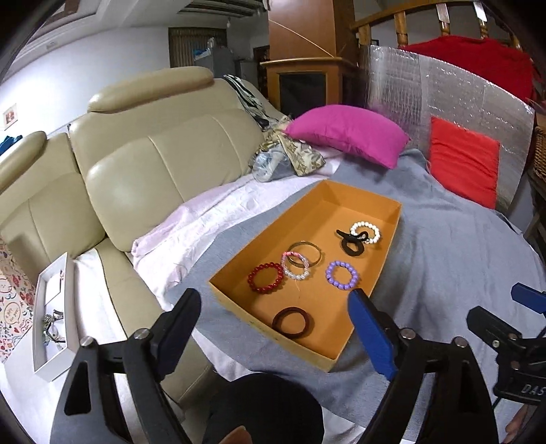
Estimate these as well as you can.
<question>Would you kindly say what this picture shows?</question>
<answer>It shows a gripper near an open box of bracelet-like rings on a grey cloth, with cushions and padded cream seating around it.</answer>
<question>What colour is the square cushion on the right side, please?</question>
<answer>The square cushion is red.</answer>
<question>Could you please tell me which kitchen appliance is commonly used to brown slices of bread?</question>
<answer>A toaster</answer>
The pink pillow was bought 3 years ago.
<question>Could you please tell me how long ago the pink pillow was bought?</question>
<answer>3 years ago</answer>
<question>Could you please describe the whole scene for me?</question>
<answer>An open box holding several bracelets or ring-shaped bands sits on a grey cloth, with black gripper parts reaching in from the bottom and right of the view. Behind it are a bright pink pillow and a red cushion, and a padded cream seat or sofa runs along the left. A white tray with a few small items lies at the far left.</answer>
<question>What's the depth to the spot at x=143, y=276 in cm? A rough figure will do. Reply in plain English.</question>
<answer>Depth: 42 centimeters.</answer>
